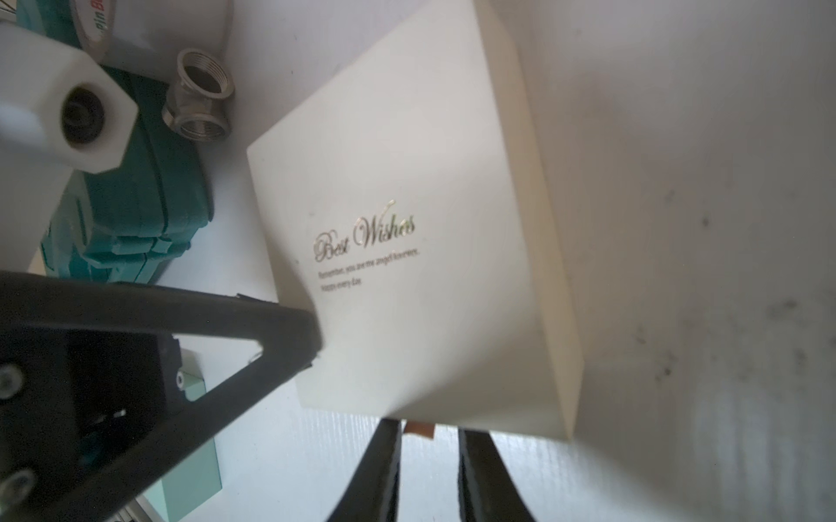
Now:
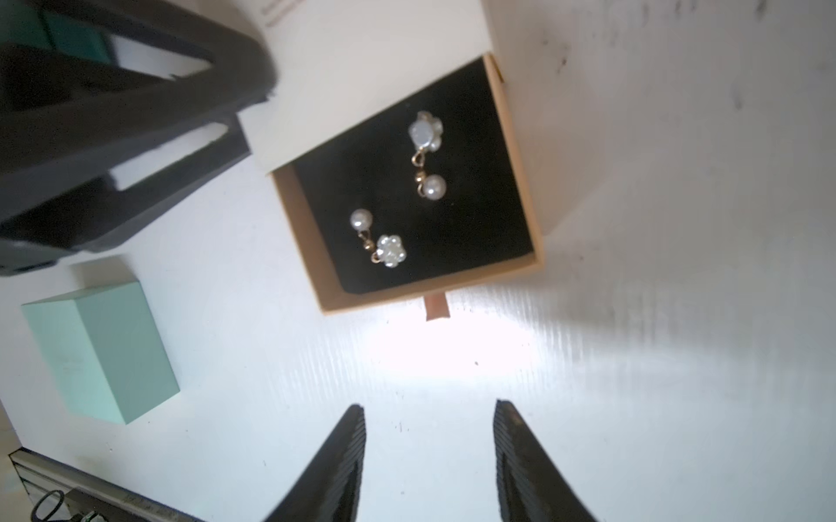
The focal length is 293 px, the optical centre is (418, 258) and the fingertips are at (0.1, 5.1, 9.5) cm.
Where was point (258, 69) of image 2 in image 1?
[306, 344]
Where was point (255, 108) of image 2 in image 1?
[302, 373]
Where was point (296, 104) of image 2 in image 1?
[338, 369]
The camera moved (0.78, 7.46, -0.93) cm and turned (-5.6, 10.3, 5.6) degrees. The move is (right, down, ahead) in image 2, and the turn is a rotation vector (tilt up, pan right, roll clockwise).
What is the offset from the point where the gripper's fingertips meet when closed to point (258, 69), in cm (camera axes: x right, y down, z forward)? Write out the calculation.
Same point in image 1: (306, 344)
Lens distortion: small
Corrected for the turn = (306, 344) rotated by (5.6, -10.3, -5.6) degrees = (253, 333)
Parallax in y = 333 − 69 = 264 px
Pixels from centre = 333 − 258 = 75 px
Depth = (focal length × move down − pixels from centre × move ahead) ÷ parallax = (293 × 7.46 − 75 × (-0.93)) ÷ 264 = (2185.78 − (-69.75)) ÷ 264 = 2255.53 ÷ 264 = 8.5 cm
Right of the camera ≈ -4.7 cm
Down from the camera ≈ -5.2 cm
Offset = (right, down, depth) − fingertips = (-4.7, -5.2, 8.5) − (0.1, 5.1, 9.5) = (-4.8, -10.3, -1.0) cm
Between the fingers? no
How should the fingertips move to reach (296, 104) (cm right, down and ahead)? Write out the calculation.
Same point in image 1: (338, 369)
Lens distortion: small
Corrected for the turn = (338, 369) rotated by (5.6, -10.3, -5.6) degrees = (292, 353)
Parallax in y = 353 − 104 = 249 px
Pixels from centre = 353 − 258 = 95 px
Depth = (focal length × move down − pixels from centre × move ahead) ÷ parallax = (293 × 7.46 − 95 × (-0.93)) ÷ 249 = (2185.78 − (-88.35)) ÷ 249 = 2274.13 ÷ 249 = 9.1 cm
Right of the camera ≈ -3.8 cm
Down from the camera ≈ -4.5 cm
Offset = (right, down, depth) − fingertips = (-3.8, -4.5, 9.1) − (0.1, 5.1, 9.5) = (-3.9, -9.6, -0.4) cm
Between the fingers? no
